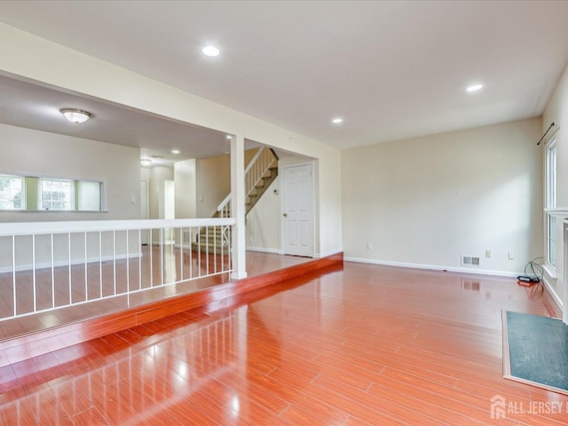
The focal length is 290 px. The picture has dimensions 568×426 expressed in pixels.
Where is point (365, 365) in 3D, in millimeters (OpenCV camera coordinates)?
(604, 1133, 2141)

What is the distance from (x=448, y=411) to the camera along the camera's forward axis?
65.0 inches

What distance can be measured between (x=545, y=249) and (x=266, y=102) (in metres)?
4.77

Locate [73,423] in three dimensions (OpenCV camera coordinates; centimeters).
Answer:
(-115, 115, 153)

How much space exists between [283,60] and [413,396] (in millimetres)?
2898

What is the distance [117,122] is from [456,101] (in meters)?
5.12

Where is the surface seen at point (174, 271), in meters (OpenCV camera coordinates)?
(-1.83, 0.98, 4.70)

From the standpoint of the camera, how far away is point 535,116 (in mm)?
4639

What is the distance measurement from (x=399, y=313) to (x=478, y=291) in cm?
165

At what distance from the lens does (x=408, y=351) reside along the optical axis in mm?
2357

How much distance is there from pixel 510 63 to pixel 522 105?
1.59m

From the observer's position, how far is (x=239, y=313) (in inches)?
128

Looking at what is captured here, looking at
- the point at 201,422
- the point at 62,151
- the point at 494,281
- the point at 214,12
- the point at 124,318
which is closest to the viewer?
the point at 201,422

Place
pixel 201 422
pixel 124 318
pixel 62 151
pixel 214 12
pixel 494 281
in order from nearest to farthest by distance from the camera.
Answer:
pixel 201 422
pixel 214 12
pixel 124 318
pixel 494 281
pixel 62 151

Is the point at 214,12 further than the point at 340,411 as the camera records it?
Yes

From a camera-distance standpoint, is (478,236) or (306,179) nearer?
(478,236)

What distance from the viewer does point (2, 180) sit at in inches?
194

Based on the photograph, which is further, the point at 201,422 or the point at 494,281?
the point at 494,281

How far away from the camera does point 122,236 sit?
6.39 metres

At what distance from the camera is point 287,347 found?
2.42 m

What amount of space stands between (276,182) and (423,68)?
4.20 m

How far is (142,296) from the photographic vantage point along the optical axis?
10.9 feet

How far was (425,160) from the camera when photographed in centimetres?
568
